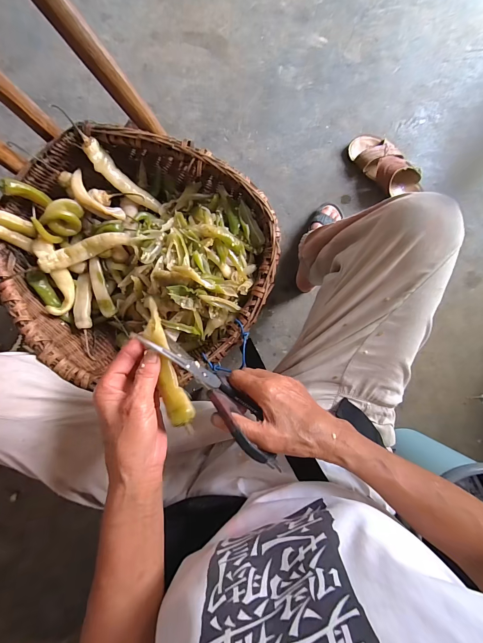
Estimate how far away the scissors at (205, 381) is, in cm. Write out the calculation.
Edge pixels: (140, 335), (272, 468)
Real size across the line of sight ≈ 20.8 cm
Size in the image = sqrt((272 - 140)^2 + (468 - 335)^2) = 187 px
Focal length ≈ 300 px
Depth = focal length * real size / size in the image = 300 * 20.8 / 187 = 33.4 cm
